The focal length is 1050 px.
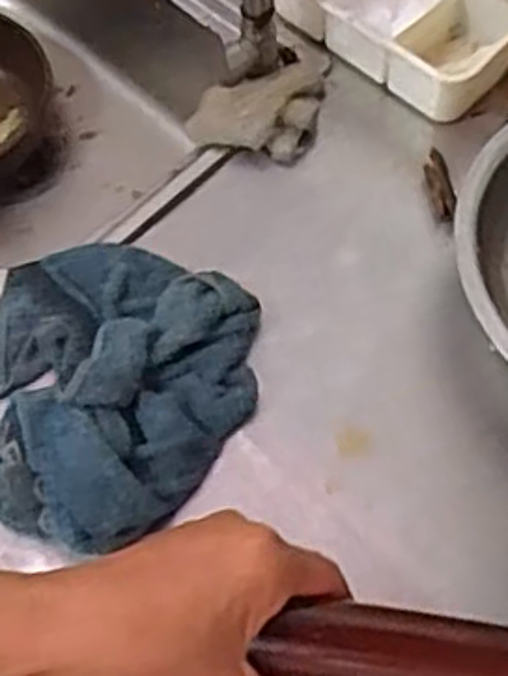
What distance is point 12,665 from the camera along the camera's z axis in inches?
15.24

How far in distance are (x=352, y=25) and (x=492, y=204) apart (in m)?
0.19

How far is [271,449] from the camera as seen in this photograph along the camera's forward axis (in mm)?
734

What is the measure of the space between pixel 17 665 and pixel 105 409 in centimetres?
31.9

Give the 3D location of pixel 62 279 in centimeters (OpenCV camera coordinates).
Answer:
(-14.1, -4.4, 77.0)

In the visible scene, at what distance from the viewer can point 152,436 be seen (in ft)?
2.32

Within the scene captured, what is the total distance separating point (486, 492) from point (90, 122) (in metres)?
0.58

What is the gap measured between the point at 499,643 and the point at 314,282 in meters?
0.37

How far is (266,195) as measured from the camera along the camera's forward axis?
0.82 meters

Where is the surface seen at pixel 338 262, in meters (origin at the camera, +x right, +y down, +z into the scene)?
(0.064, -0.057, 0.790)

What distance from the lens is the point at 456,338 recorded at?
2.459 feet

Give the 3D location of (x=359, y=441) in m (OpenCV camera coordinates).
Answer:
(0.071, 0.068, 0.733)

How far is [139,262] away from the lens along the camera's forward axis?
77.4 cm

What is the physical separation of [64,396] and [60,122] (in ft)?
1.51

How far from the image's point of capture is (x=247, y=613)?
0.42 meters

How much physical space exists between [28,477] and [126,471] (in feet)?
0.21

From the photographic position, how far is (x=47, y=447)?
27.45 inches

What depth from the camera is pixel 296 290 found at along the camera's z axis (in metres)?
0.79
